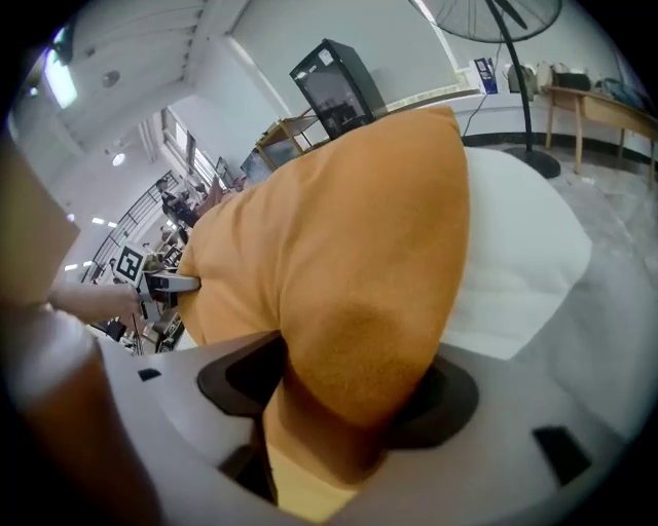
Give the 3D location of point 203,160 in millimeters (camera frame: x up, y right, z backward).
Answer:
(3047, -3967, -3431)

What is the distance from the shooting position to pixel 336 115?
0.845 metres

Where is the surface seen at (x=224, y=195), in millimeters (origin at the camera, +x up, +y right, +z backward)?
(1021, -1709, -2063)

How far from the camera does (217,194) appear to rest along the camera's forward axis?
224.1 cm

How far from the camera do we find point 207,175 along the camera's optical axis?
4.023 metres

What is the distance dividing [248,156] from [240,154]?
1.245m

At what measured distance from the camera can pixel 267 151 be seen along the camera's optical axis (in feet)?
4.505

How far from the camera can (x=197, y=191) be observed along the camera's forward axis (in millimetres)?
2640

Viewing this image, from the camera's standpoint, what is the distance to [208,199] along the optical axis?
7.084ft

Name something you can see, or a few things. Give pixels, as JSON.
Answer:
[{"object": "pillow", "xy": [351, 276]}]

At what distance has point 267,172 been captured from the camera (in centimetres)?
146.4

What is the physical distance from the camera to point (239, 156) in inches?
86.67

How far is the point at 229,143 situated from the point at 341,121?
241.7cm
